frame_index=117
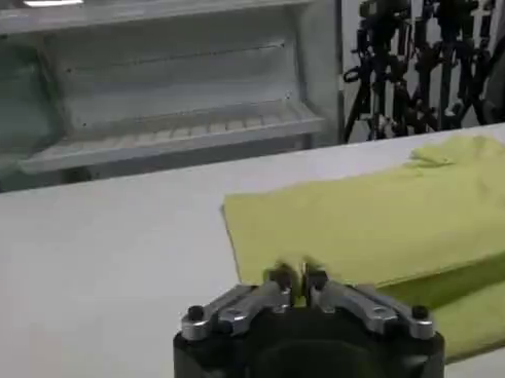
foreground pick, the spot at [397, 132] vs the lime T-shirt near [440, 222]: the lime T-shirt near [440, 222]
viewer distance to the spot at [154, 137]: 105.5 centimeters
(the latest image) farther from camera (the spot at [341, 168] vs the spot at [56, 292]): the spot at [341, 168]
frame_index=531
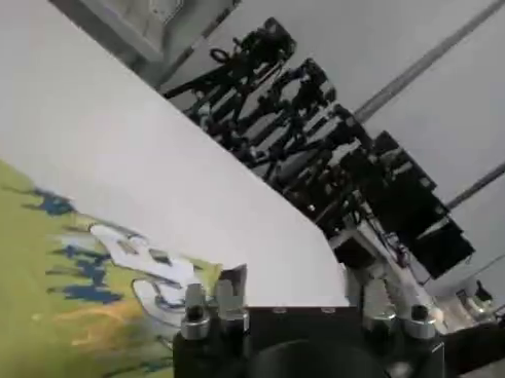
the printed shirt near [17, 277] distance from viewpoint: 20.2 centimeters
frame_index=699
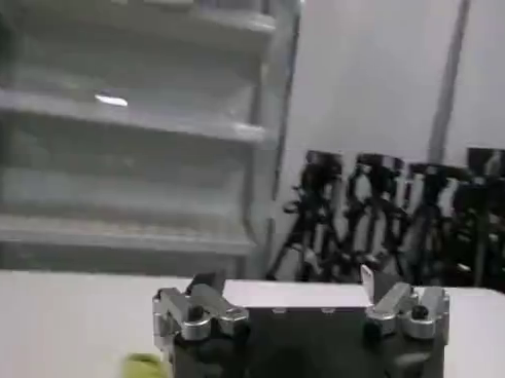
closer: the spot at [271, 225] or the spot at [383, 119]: the spot at [271, 225]
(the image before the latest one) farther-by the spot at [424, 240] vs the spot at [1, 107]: 166.7 centimeters
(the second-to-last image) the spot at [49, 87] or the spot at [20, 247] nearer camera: the spot at [20, 247]
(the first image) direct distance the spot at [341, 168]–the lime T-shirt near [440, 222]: 18.2 centimeters
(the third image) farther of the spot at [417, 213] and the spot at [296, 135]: the spot at [296, 135]
